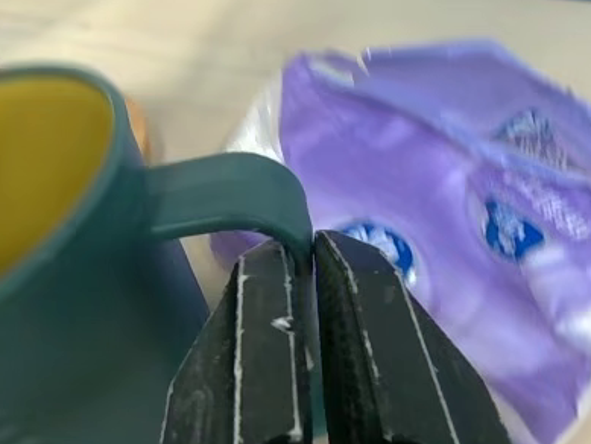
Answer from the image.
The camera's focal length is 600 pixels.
How far away from the viewer does the spot at pixel (427, 55) sit, in mm?
182
Give me the depth of the spot at pixel (383, 172). Use mm.
177
What distance separates the spot at pixel (374, 394) from the camera, in mm?
63
nearer the camera? the spot at pixel (9, 108) or the spot at pixel (290, 3)
spot at pixel (9, 108)
How long would a straight line from the spot at pixel (290, 3) to the spot at pixel (451, 195) be, in mm?
197
Compute the depth of the spot at pixel (451, 195) in camera coordinates. Use mm.
170
How far does the camera sit from the spot at pixel (471, 371), in mm?
68
